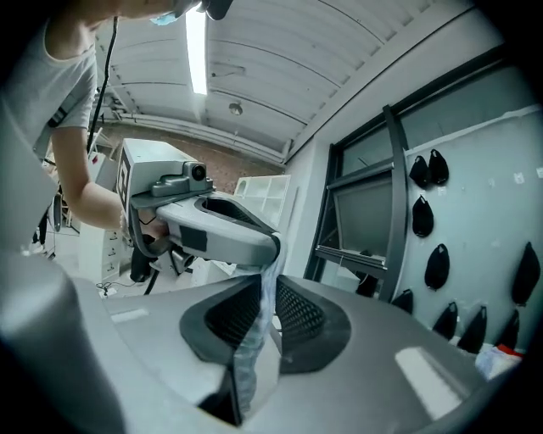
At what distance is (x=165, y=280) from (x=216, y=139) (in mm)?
2503

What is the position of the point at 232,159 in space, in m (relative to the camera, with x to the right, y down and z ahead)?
(-0.712, -1.041, 2.396)

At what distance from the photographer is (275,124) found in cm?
194.4

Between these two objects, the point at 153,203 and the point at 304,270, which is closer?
the point at 153,203

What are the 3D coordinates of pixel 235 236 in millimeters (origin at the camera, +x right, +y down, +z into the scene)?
(-22, 16, 85)

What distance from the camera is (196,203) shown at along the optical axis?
109 mm

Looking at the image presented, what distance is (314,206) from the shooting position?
4.983ft

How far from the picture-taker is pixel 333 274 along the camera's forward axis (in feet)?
4.41

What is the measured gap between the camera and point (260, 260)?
0.287 ft

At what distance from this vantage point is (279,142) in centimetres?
239.7

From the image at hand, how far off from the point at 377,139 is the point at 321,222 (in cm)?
117.5

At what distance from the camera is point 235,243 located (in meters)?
0.08

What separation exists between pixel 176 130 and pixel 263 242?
3079 millimetres

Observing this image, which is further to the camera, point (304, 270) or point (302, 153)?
point (302, 153)

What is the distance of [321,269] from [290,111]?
225.0 cm

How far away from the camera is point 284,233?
5.352 ft
